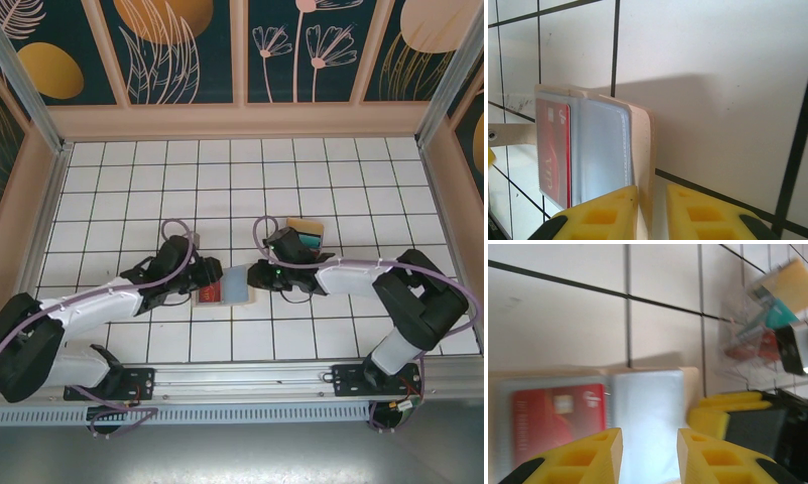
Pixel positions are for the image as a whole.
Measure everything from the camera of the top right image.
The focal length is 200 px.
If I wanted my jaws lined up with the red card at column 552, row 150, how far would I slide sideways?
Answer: 7.8 centimeters to the left
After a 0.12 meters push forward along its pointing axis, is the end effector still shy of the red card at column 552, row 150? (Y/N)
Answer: N
